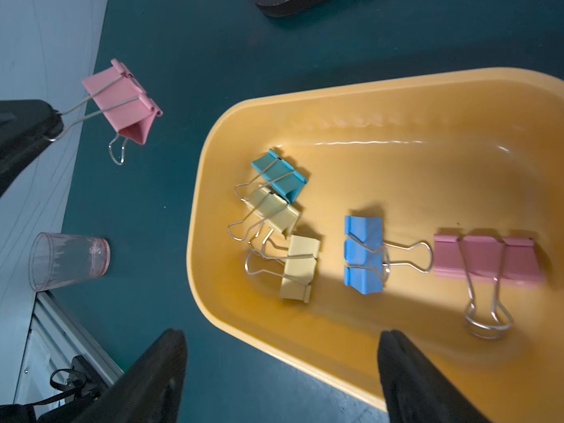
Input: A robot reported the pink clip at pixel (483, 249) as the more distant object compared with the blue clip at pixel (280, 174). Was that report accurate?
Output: no
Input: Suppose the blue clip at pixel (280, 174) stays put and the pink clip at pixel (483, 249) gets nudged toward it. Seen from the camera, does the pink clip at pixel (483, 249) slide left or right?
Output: left
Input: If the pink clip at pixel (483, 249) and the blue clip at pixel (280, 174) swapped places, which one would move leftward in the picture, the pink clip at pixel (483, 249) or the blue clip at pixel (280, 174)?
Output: the pink clip
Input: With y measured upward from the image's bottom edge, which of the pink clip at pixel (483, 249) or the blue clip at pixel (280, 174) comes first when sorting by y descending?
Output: the blue clip
